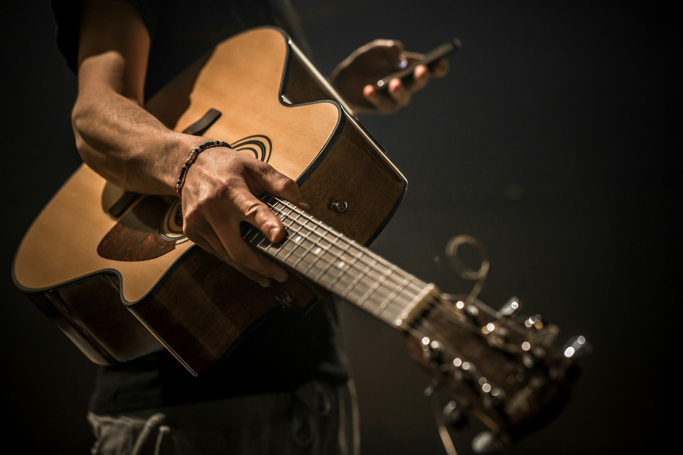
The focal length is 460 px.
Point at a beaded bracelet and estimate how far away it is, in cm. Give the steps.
Position in the image: (192, 160)
Edge pixels: (175, 193), (214, 141)
Span in the image = √((214 - 175)² + (193 - 141)²) = 65 px
Physical span ≈ 7.8 cm
Distance = focal length · physical span / span in the image = 460 · 7.8 / 65 = 55.2 cm
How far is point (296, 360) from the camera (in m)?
0.715
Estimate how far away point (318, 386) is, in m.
0.746
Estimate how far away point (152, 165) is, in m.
0.608
